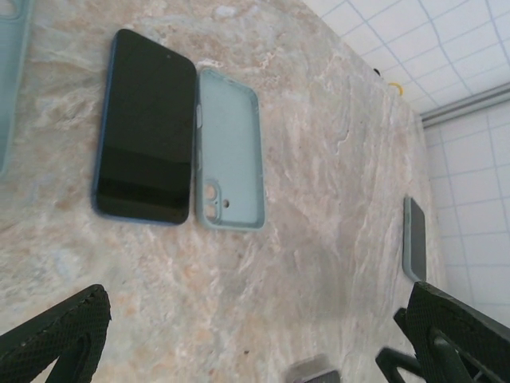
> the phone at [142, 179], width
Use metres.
about 0.07 metres
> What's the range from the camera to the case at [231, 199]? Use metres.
about 0.29 metres
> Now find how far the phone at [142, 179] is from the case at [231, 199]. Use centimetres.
about 9 centimetres
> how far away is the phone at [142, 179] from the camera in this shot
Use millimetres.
about 225 millimetres
